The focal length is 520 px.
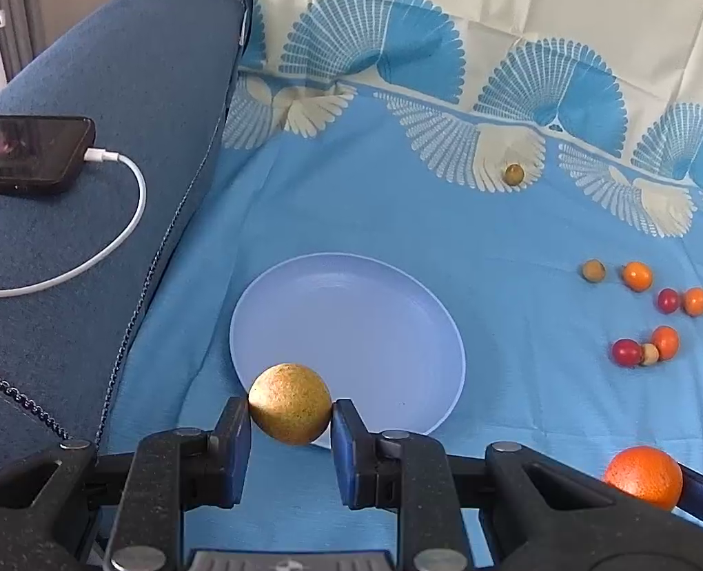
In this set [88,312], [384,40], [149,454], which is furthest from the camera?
[384,40]

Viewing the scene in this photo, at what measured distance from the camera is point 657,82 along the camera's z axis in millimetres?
670

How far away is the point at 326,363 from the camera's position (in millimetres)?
408

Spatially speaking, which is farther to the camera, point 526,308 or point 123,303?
point 526,308

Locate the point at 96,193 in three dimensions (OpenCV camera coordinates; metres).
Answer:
(-0.159, -0.059, 0.292)

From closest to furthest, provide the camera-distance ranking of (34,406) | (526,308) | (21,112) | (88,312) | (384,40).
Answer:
(34,406) → (88,312) → (21,112) → (526,308) → (384,40)

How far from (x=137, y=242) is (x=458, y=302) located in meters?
0.300

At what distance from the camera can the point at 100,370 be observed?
301mm

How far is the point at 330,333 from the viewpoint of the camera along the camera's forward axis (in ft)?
1.400

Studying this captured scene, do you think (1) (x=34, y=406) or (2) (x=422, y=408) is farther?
(2) (x=422, y=408)

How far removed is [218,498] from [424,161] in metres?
0.559

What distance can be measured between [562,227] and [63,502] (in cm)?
62.8

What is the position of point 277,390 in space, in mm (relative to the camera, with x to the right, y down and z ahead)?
(-19, 28, 133)

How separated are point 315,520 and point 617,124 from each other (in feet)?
2.351

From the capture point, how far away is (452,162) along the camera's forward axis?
621 millimetres

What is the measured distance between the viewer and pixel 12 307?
227 mm

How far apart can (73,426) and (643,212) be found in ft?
2.445

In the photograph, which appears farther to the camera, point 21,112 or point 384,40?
point 384,40

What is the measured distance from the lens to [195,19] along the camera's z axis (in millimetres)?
515

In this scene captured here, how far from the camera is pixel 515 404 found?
425 mm

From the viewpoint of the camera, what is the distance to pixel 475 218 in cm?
57.8

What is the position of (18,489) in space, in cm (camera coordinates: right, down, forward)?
(-5.8, 3.7, 7.2)

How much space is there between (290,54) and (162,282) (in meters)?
0.376
